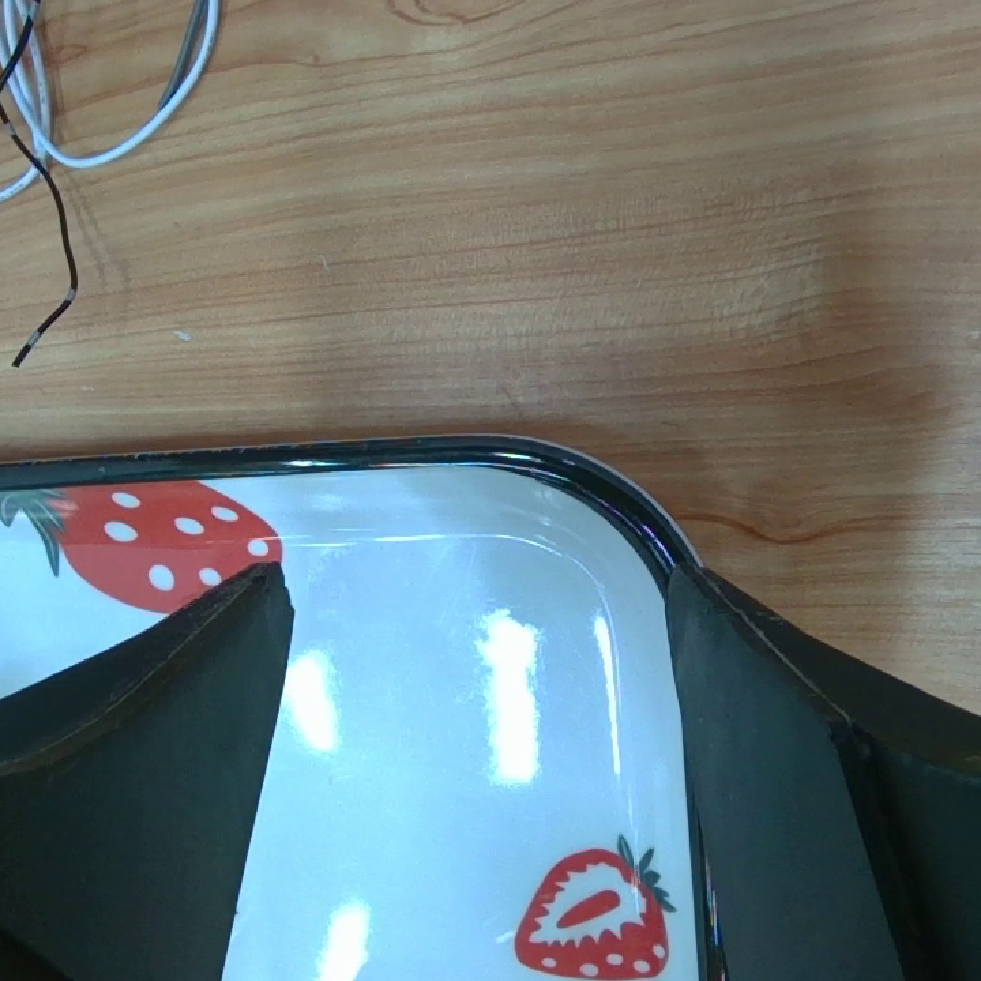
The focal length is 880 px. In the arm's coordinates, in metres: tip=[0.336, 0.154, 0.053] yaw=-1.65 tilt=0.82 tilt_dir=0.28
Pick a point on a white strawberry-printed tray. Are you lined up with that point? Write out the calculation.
White strawberry-printed tray: pixel (468, 853)
Where the gripper would land if lowered vertically: (530, 553)
Offset right in the picture ~ -0.017 m
Offset up in the picture ~ -0.072 m
Picture right, in the arm's axes = (cos(yaw), sin(yaw)) = (cos(-1.65), sin(-1.65)) = (-0.079, -0.997)
Picture up, in the arm's axes = (-sin(yaw), cos(yaw)) = (0.997, -0.079)
Move = offset right * picture right + offset up * picture up = -0.017 * (-0.079, -0.997) + (-0.072) * (0.997, -0.079) = (-0.070, 0.023) m
Goal = tip + move = (0.336, 0.154) + (-0.070, 0.023) = (0.266, 0.177) m
Length of the move = sqrt((-0.070)**2 + 0.023**2) = 0.074 m
Lined up (within 0.02 m)? 0.074 >= 0.02, so no
